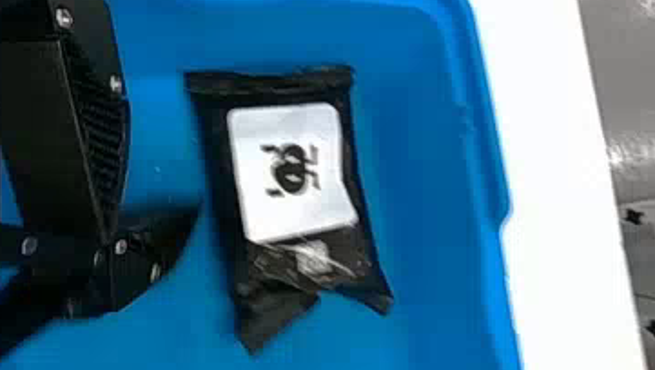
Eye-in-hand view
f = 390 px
The 3D distance between the packet at (x=294, y=175) and point (x=458, y=44) comes to 4.1 inches.
Straight-line distance, point (x=380, y=227) to point (x=412, y=220): 0.9 inches.
distance from point (x=574, y=69) to point (x=176, y=120) is roughly 12.2 inches
Point (x=487, y=140) lies at roughly 7.2 inches from the camera.
The packet at (x=294, y=175) is at a depth of 8.0 inches.
Point (x=458, y=44) sits 7.4 inches from the camera.
From where the picture was taken, point (x=380, y=227) is about 9.4 inches away.
